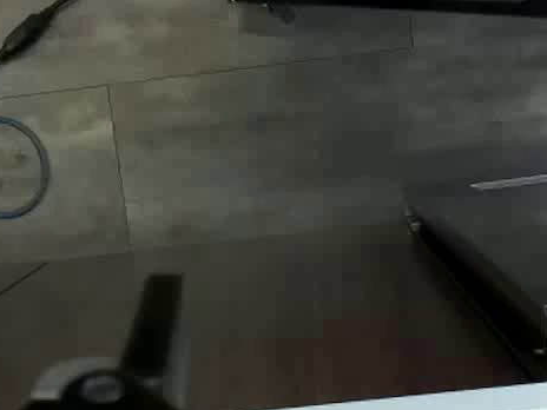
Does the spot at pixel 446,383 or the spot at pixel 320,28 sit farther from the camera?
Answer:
spot at pixel 320,28
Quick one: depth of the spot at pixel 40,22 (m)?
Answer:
1.33
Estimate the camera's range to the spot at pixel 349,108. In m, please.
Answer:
1.33
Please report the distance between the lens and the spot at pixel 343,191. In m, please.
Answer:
1.35
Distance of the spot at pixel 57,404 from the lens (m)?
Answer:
0.11
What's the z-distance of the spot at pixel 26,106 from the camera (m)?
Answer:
1.36
